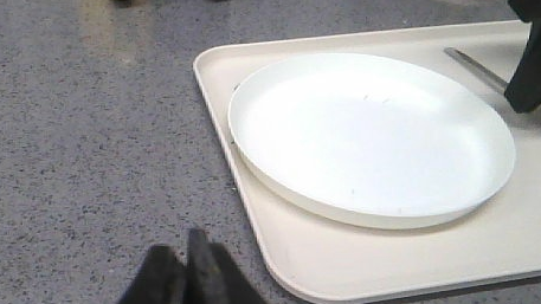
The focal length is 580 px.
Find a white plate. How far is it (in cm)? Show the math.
Position in the image: (368, 141)
Edges: (229, 109), (511, 172)
Apparent span = √((511 - 229)² + (172 - 109)²) = 289 px
Real span ≈ 18.2 cm
Depth = focal length × real span / apparent span = 580 × 18.2 / 289 = 36.5 cm
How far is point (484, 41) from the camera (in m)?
0.521
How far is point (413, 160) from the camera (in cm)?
38.7
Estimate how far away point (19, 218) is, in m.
0.349
